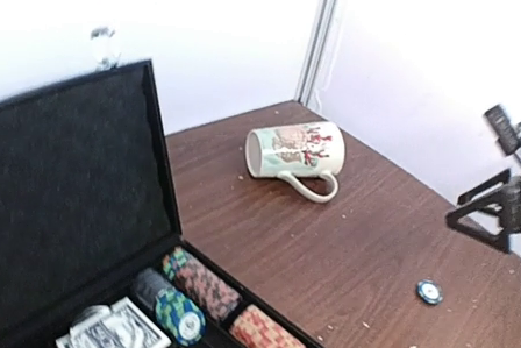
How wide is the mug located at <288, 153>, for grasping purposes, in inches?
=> About 4 inches, judging by the image.
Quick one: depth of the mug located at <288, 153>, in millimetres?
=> The mug located at <288, 153> sits about 575 millimetres away.
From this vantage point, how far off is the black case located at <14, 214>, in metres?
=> It's about 0.31 metres away.
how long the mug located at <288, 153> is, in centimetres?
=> About 15 centimetres.
